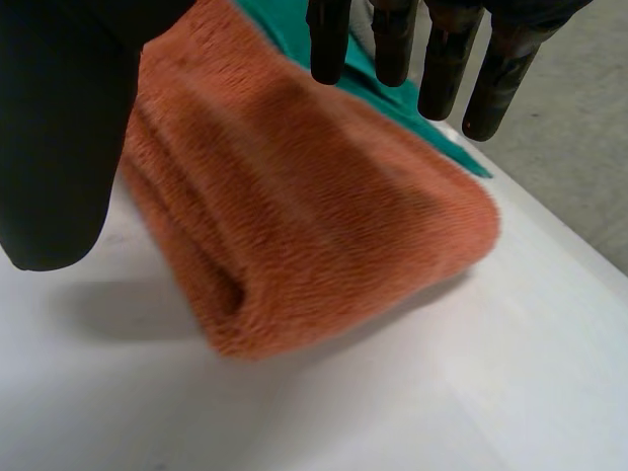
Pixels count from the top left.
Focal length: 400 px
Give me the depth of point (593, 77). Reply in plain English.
The distance between the lens and point (593, 77) is 60.2 cm.
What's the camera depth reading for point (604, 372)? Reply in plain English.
Looking through the camera, point (604, 372) is about 26.8 cm away.
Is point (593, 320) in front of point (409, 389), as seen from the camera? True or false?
False.
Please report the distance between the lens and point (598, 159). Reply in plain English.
Judging by eye, point (598, 159) is 59.6 cm from the camera.
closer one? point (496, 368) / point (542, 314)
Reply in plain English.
Between point (542, 314) and point (496, 368), the nearer to the camera turns out to be point (496, 368).
